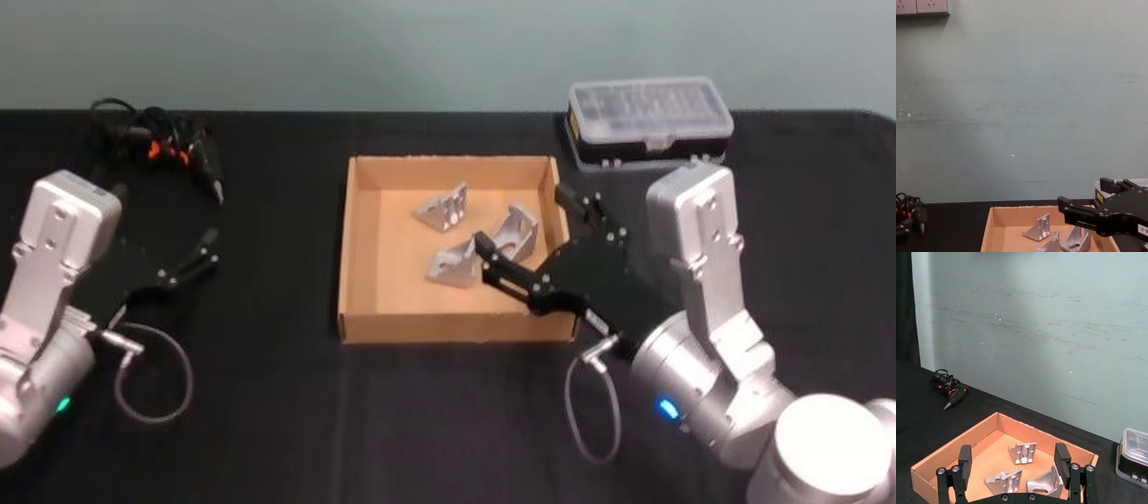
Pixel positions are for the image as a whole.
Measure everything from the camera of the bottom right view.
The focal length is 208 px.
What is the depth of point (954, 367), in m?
1.076
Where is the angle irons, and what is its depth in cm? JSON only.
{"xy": [1003, 481], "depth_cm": 27.6}
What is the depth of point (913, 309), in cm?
93.6
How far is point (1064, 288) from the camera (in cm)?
66.4
